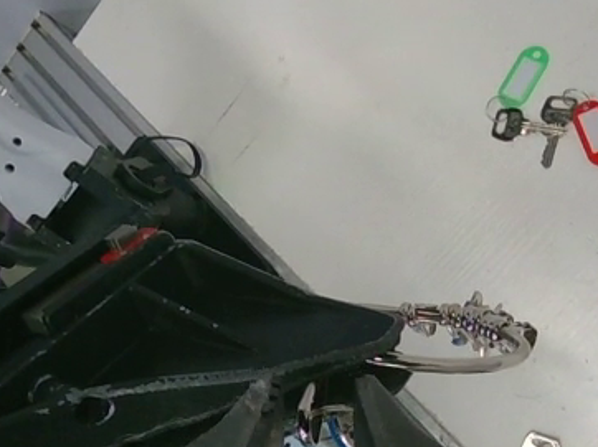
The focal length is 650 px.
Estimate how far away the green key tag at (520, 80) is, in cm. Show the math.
True size ≈ 4.8 cm
Edge pixels: (506, 105), (541, 47)
Size in the image = sqrt((541 - 506)^2 + (105 - 47)^2) = 68 px
Distance from the camera = focal length * true size / size in the image = 650 * 4.8 / 68 = 45.9 cm
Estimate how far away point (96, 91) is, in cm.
63.9
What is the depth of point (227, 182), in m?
0.567
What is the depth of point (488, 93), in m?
0.480
